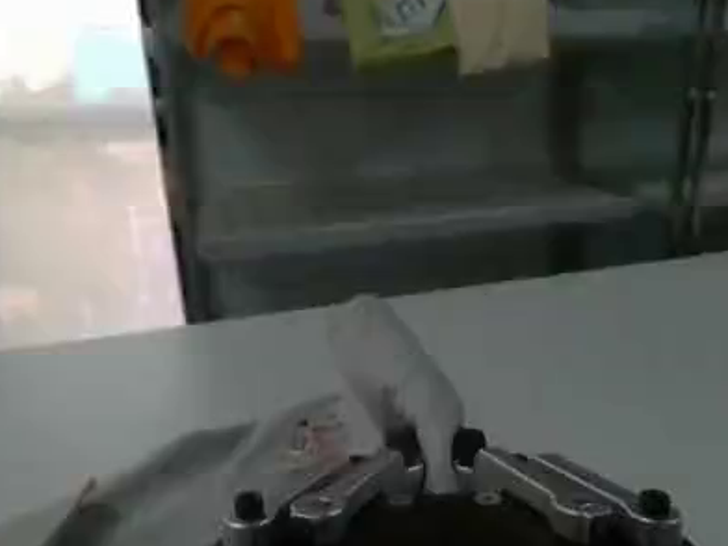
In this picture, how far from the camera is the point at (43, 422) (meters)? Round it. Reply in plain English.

The point at (43, 422) appears at a camera distance of 0.4 m.

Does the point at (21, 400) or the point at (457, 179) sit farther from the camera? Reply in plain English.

Of the pair the point at (21, 400) and the point at (457, 179), the one farther out is the point at (457, 179).

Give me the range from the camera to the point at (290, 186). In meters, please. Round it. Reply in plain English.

The point at (290, 186) is at a depth of 1.5 m.

